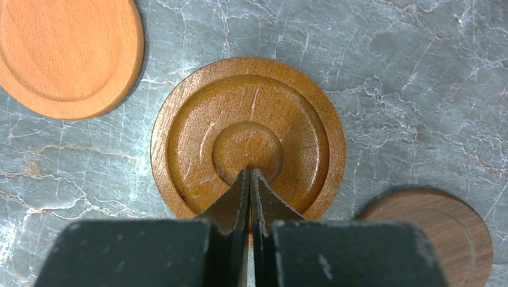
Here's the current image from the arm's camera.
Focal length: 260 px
How far laterally do the gripper fingers have to travel to be aligned with the brown coaster at (x=452, y=224) (metres)? Answer: Right by 0.120 metres
After a 0.03 metres push forward along its pointing axis, is the end effector still shy of the orange coaster at (x=71, y=41)? Answer: Yes
Relative to the gripper, how far over to the left or right is the orange coaster at (x=71, y=41) (metres)? Answer: Left by 0.099 metres
